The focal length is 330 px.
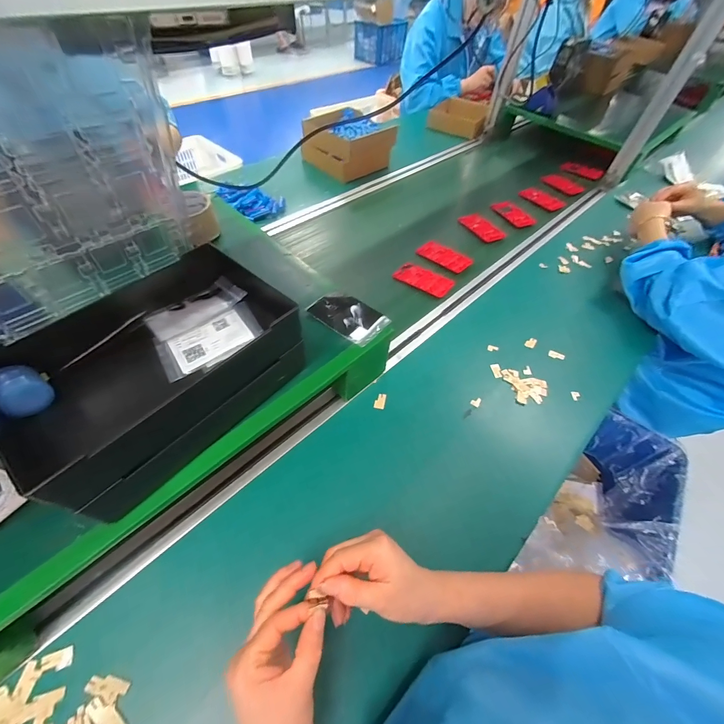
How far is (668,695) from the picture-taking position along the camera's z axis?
0.178 meters

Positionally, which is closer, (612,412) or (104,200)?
(104,200)

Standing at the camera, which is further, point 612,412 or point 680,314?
point 612,412

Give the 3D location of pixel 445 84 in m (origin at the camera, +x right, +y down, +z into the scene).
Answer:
(0.321, -1.069, 1.272)

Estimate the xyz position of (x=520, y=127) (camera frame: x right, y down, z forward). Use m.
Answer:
(0.580, -0.857, 1.207)

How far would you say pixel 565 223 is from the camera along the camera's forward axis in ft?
2.724

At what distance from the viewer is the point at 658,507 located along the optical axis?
63.5cm

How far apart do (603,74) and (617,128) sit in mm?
997

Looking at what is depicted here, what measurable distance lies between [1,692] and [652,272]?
3.493 ft

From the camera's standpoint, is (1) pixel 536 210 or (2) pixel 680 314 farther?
(1) pixel 536 210

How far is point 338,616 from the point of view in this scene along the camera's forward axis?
29.0 cm

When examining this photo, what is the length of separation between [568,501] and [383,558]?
0.616 metres

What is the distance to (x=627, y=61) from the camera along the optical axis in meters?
1.247

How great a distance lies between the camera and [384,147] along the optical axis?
0.935 meters

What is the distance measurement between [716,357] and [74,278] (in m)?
0.938

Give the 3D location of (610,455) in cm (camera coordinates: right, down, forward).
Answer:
(54.9, 20.6, 73.0)

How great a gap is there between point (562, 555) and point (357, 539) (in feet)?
1.505

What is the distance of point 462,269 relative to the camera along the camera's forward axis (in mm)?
719

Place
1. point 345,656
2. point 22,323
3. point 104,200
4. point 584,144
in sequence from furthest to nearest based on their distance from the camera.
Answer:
1. point 584,144
2. point 345,656
3. point 22,323
4. point 104,200

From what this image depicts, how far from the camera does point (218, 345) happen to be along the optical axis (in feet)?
1.190

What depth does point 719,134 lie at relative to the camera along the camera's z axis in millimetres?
1704

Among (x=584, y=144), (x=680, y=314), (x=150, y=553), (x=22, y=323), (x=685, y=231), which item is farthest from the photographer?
(x=584, y=144)

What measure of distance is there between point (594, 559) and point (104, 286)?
80.7 cm
